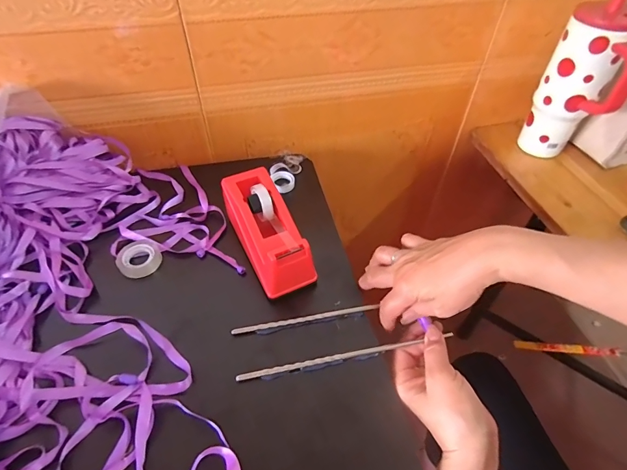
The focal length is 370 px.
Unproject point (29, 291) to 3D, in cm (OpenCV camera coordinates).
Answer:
(-31.4, 6.2, 41.1)

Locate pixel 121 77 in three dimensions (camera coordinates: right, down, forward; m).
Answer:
(-0.252, -0.207, 0.487)

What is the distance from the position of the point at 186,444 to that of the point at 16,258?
30.3 centimetres

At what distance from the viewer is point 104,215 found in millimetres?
485

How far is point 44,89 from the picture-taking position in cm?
47.0

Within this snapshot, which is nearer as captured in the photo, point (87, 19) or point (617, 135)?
point (87, 19)

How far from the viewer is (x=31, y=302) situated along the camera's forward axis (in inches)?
15.97

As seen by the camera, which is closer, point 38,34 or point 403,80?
point 38,34

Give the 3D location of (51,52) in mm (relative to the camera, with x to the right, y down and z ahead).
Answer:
(-315, -219, 445)

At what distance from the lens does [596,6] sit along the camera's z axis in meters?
0.500

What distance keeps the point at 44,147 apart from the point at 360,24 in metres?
0.455

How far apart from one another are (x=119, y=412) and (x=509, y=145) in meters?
0.700

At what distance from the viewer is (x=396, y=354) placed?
37.9 centimetres

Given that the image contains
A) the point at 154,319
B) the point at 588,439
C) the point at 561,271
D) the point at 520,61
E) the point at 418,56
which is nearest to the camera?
the point at 561,271

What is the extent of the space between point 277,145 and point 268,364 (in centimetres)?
38.3

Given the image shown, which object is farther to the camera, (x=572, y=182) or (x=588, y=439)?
(x=588, y=439)

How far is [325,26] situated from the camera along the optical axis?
50.8 cm

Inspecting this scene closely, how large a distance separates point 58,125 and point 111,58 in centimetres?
11.9

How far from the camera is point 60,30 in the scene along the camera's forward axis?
1.421 feet

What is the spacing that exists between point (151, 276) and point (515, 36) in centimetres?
64.6

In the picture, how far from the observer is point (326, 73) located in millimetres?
562

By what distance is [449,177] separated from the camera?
79.0 cm

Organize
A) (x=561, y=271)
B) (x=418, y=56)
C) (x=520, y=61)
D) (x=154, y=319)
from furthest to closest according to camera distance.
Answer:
1. (x=520, y=61)
2. (x=418, y=56)
3. (x=154, y=319)
4. (x=561, y=271)
